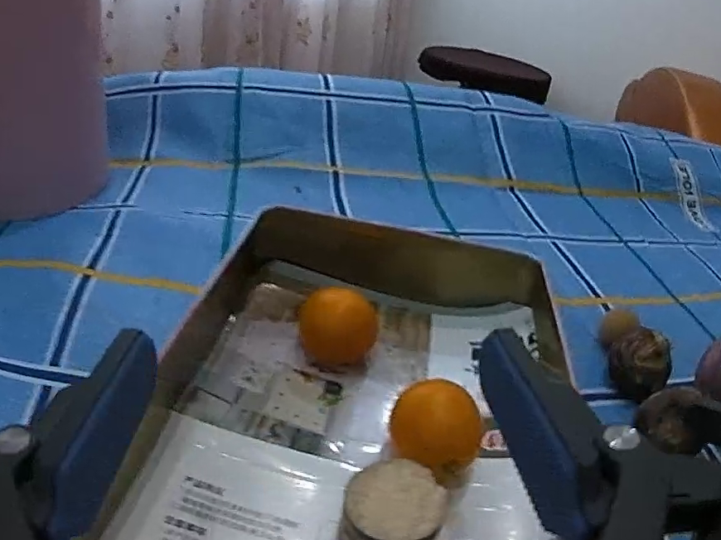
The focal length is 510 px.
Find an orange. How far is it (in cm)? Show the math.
Position in the image: (336, 322)
Edge pixels: (298, 327), (378, 327)
Size in pixels = 378 - 298 = 80 px
Actual size ~ 3.6 cm
Depth = focal length * actual size / size in pixels = 510 * 3.6 / 80 = 22.9 cm
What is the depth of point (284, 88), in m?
0.440
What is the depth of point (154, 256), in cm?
28.4
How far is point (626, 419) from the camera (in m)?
0.197
